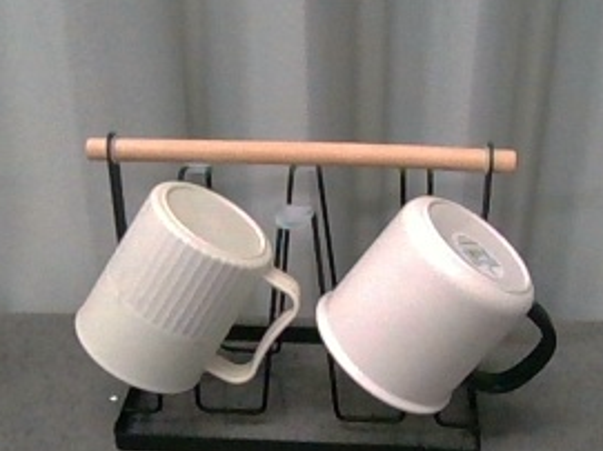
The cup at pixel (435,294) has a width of 11.3 cm.
